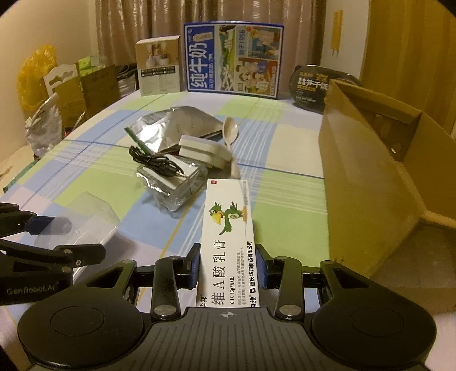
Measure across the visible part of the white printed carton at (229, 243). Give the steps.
Physical span ≈ 3.4 cm
Opposite edges: (201, 243), (254, 243)
Span in the image = 254 - 201 = 53 px
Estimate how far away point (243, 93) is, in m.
0.570
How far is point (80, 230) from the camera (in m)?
0.163
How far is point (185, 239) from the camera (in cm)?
22.0
